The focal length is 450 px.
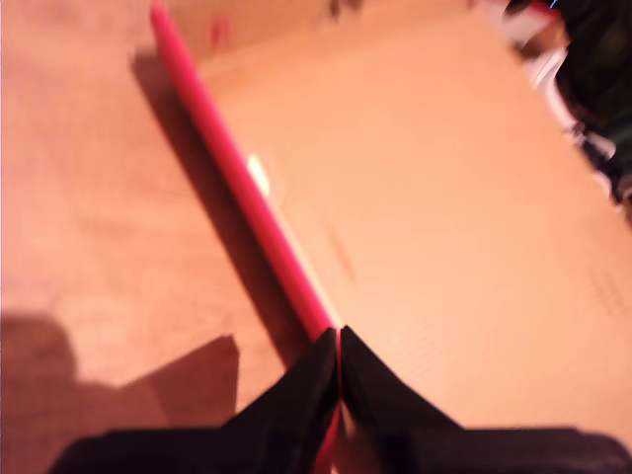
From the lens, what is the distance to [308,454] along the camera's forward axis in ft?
0.275

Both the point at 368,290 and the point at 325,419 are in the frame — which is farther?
the point at 368,290

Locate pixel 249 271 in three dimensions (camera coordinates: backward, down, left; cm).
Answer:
(-23.2, 1.3, 4.0)

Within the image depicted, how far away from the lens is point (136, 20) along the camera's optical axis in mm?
256

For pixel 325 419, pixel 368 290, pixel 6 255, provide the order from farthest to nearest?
pixel 368 290, pixel 6 255, pixel 325 419

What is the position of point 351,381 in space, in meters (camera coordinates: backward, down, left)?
(-0.103, 0.031, -0.005)

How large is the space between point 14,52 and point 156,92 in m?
0.064

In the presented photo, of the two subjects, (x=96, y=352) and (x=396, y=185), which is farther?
(x=396, y=185)

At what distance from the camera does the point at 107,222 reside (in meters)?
0.197

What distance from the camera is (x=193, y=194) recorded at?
0.230 meters

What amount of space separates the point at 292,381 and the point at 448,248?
0.674 ft

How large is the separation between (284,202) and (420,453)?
0.203 m

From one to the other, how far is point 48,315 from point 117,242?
0.041 m

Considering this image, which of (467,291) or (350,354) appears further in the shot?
(467,291)

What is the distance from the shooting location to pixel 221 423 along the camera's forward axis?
192 millimetres

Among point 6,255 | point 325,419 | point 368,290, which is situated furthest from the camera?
point 368,290

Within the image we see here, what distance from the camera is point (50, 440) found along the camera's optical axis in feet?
0.503

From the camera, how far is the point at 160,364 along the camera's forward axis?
0.611 feet

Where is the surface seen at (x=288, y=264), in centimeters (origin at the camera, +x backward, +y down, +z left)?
(-18.3, 0.7, 1.6)

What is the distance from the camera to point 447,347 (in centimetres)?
25.6

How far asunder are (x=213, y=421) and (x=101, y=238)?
0.092 m

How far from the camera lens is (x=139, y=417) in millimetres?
174

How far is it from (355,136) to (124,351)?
18.3cm
